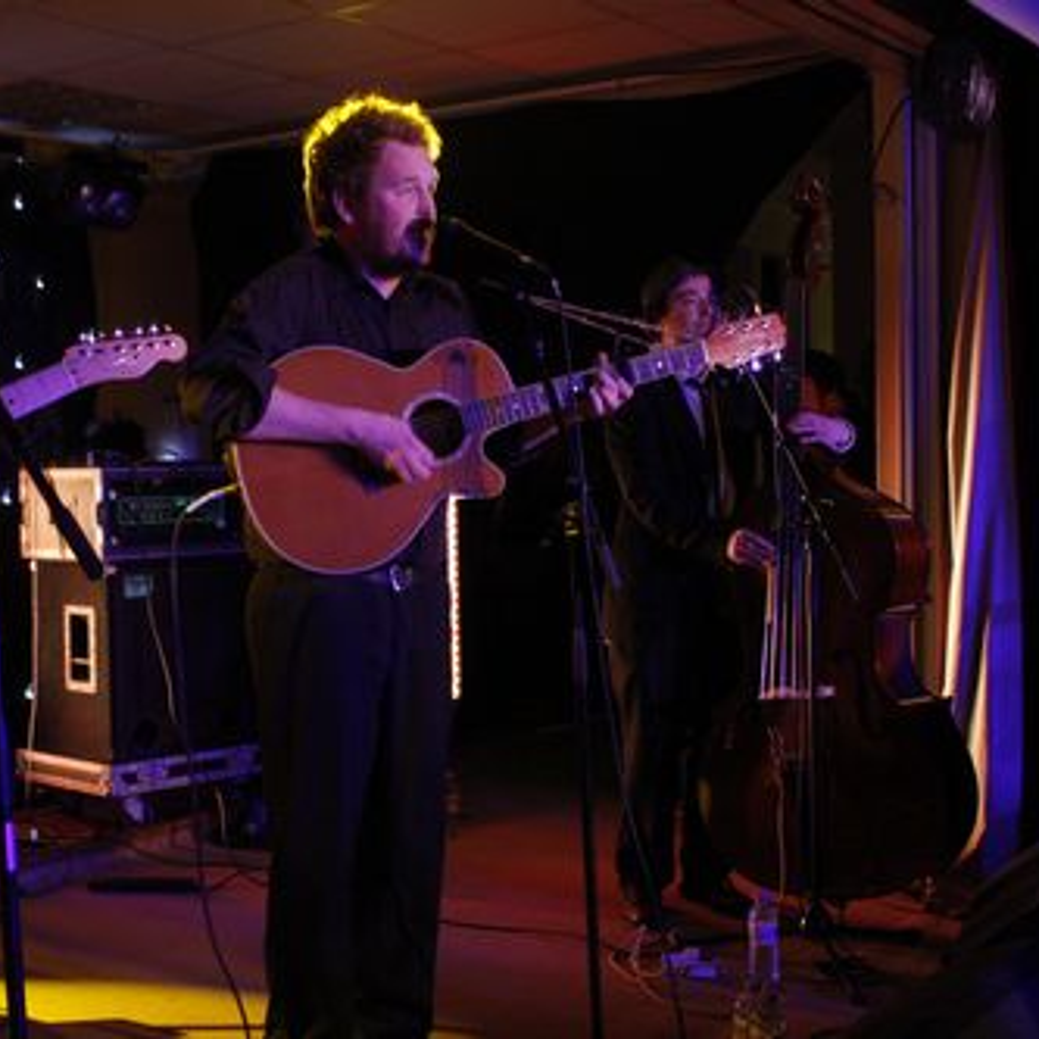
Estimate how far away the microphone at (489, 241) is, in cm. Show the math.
Opposite edges: (442, 216), (551, 273)
True size across the view ~ 23.5 cm
Size in the image = sqrt((551 - 442)**2 + (273 - 216)**2) = 123 px
Focal length ~ 1570 px
Depth = focal length * true size / size in the image = 1570 * 23.5 / 123 = 300.0 cm
